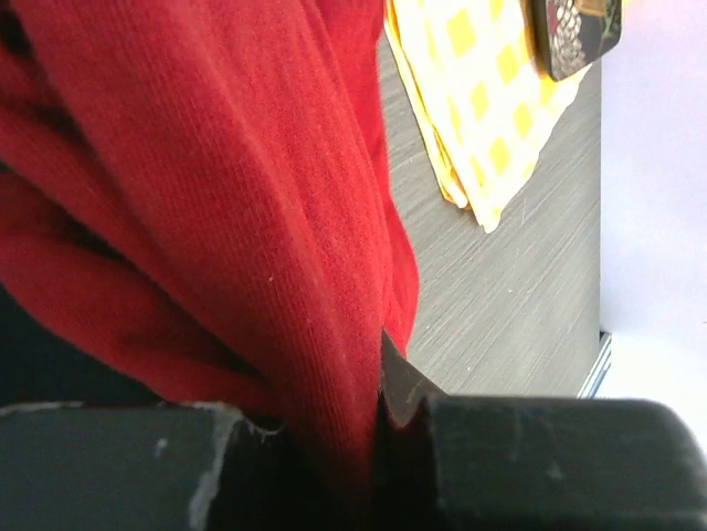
* **the spot at pixel (x=139, y=512) camera depth (centimetres):** 2.9
* **estimated depth of the spot at pixel (x=496, y=242) (centimetres):** 40.3
* **farther target (the spot at pixel (x=603, y=19), the spot at pixel (x=672, y=145)):** spot at pixel (x=672, y=145)
* **distance between the spot at pixel (x=139, y=512) and the spot at pixel (x=496, y=242) (centimetres):** 40.3
* **straight-line distance the spot at pixel (x=633, y=131) to the spot at pixel (x=465, y=406) (centimetres):** 67.5
* **depth to the spot at pixel (x=633, y=131) (centimetres):** 57.0
* **the spot at pixel (x=660, y=176) camera distance (centimetres):** 57.6
